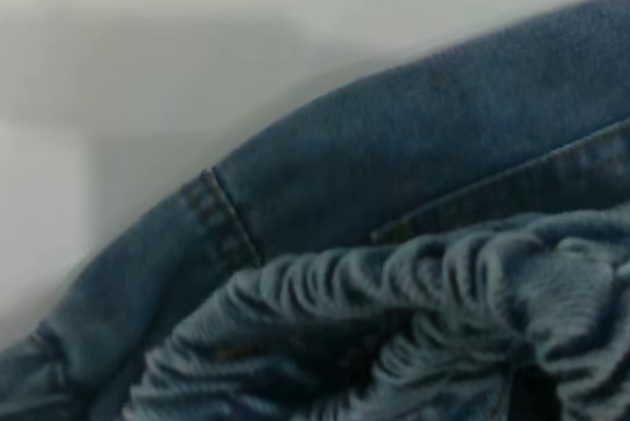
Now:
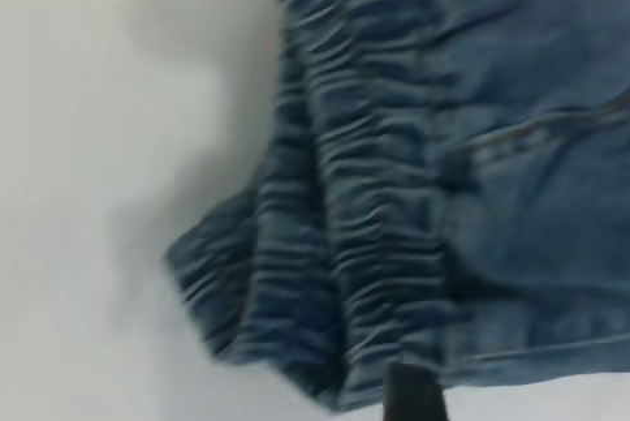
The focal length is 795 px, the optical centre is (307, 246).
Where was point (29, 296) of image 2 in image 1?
out of view
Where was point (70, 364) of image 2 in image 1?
out of view
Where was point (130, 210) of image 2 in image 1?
out of view
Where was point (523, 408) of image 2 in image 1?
out of view
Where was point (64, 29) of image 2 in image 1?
out of view
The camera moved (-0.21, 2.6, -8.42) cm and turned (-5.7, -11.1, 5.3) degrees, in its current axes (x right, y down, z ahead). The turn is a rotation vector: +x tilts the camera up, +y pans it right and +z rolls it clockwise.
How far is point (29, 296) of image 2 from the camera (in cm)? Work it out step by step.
Match in image 1: out of view, so can't triangulate
Estimated depth ≈ 31.3 cm
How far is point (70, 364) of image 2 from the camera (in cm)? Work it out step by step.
Match in image 1: out of view, so can't triangulate
Estimated depth ≈ 31.9 cm
